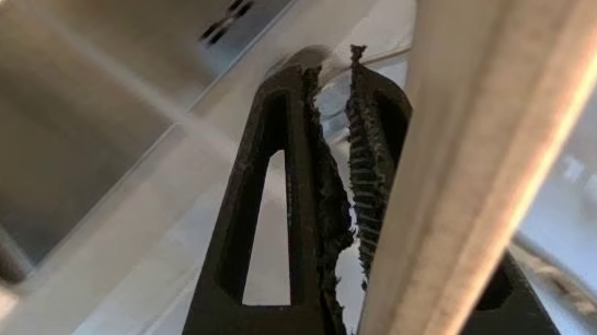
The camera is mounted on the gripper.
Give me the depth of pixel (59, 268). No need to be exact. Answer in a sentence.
The estimated depth of pixel (59, 268) from the camera is 51 cm.

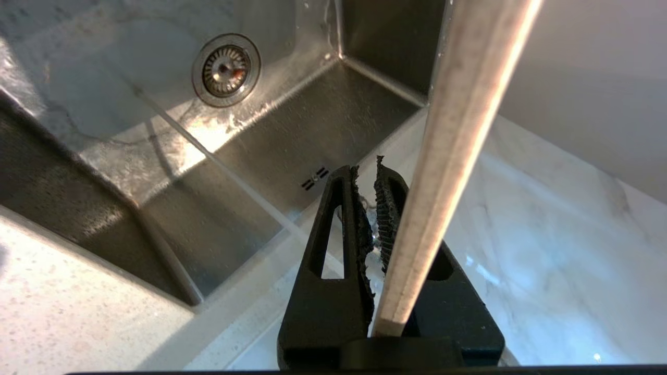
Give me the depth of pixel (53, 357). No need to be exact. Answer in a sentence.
The estimated depth of pixel (53, 357) from the camera is 29 cm.

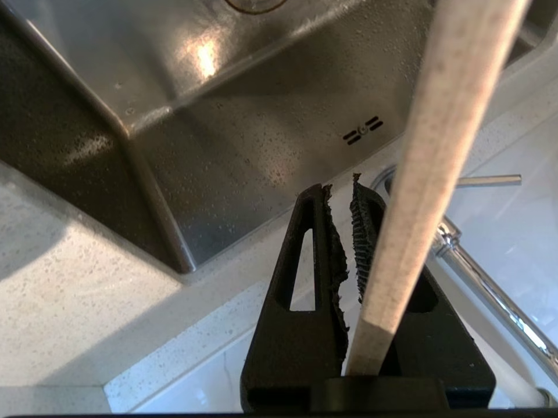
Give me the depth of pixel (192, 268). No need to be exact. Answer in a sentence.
The estimated depth of pixel (192, 268) from the camera is 40 cm.

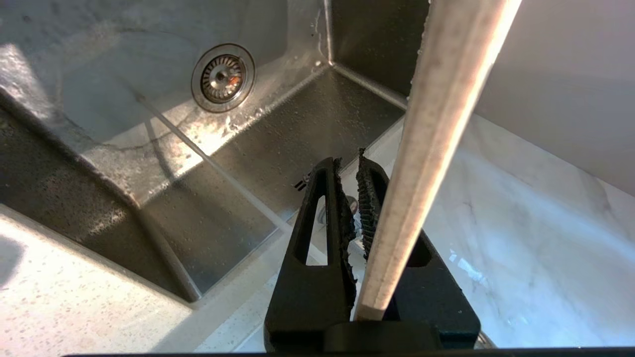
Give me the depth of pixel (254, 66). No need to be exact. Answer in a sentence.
The estimated depth of pixel (254, 66) from the camera is 54 cm.

